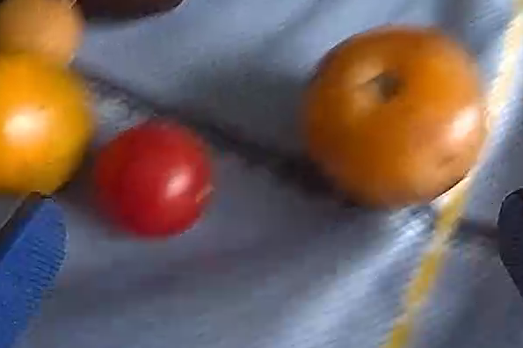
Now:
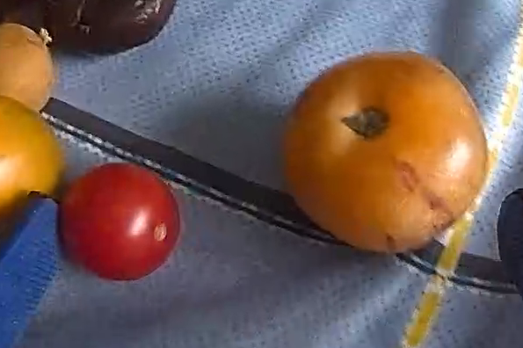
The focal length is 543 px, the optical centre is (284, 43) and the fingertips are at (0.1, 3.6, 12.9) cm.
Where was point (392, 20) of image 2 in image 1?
[395, 8]
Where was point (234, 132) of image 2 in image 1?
[244, 104]
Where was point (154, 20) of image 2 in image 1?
out of view
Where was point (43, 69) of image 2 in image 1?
[70, 33]
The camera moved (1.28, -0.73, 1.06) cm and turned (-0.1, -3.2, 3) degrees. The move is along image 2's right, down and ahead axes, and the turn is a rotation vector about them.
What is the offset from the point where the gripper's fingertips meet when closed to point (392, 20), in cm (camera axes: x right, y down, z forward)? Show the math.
Same point in image 1: (395, 8)
Lens distortion: small
Corrected for the turn = (395, 8) rotated by (0.1, 3.2, -3) degrees = (425, 0)
Parallax in x = 425 - 392 = 33 px
Pixels from centre = 425 - 284 = 141 px
Depth = (focal length * move right - pixels from centre * move ahead) / parallax = (543 * 1.28 - 141 * 1.06) / 33 = (695.04 - 149.46) / 33 = 545.58 / 33 = 16.5 cm
Right of the camera = (x - centre x) * depth / focal length = (392 - 284) * 16.5 / 543 = 3.3 cm
Down from the camera = (y - centre y) * depth / focal length = (20 - 43) * 16.5 / 543 = -0.7 cm
Offset = (right, down, depth) - fingertips = (3.3, -0.7, 16.5) - (0.1, 3.6, 12.9) = (3.2, -4.3, 3.6) cm
Would the fingertips close on that exact spot? no
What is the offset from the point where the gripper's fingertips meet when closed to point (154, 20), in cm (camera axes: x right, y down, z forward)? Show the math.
Same point in image 1: out of view, so can't triangulate
Estimated depth ≈ 14.7 cm
Right of the camera = (x - centre x) * depth / focal length = (154 - 284) * 14.7 / 543 = -3.5 cm
Down from the camera = (y - centre y) * depth / focal length = (20 - 43) * 14.7 / 543 = -0.6 cm
Offset = (right, down, depth) - fingertips = (-3.5, -0.6, 14.7) - (0.1, 3.6, 12.9) = (-3.6, -4.2, 1.8) cm
Would the fingertips close on that exact spot? no
